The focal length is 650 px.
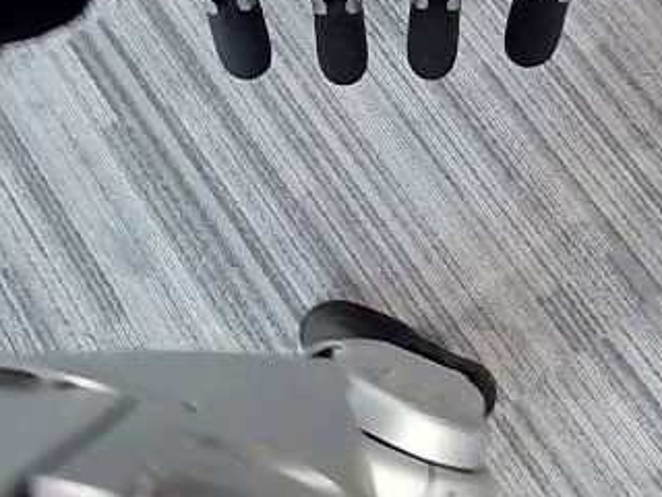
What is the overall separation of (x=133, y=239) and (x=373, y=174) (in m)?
0.231

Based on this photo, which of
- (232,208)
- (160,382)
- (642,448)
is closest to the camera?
(160,382)

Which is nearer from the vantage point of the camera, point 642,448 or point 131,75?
point 642,448

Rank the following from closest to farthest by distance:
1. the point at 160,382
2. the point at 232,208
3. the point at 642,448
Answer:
the point at 160,382, the point at 642,448, the point at 232,208

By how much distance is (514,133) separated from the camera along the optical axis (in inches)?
21.85

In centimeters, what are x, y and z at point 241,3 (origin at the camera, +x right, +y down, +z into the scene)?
(-2.6, -7.2, 18.9)

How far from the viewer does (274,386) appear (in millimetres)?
233

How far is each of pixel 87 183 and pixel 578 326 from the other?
1.518 ft

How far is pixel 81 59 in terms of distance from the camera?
0.636m

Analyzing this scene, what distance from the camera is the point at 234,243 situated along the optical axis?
0.604 m

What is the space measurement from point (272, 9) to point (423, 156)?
200 mm

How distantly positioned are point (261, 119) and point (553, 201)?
273mm

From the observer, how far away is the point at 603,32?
541 mm

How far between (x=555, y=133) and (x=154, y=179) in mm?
367

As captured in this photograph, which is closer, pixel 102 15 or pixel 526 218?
pixel 526 218

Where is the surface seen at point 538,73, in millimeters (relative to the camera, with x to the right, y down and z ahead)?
(182, -153, 551)

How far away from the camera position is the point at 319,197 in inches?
23.20

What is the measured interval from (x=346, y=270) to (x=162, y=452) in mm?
428

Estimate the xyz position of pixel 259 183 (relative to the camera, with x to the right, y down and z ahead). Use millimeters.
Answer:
(-65, -60, 600)

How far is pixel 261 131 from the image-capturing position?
601 mm

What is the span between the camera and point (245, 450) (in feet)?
0.576

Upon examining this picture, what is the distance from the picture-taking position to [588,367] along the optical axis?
541 mm

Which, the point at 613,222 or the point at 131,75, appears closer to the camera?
the point at 613,222
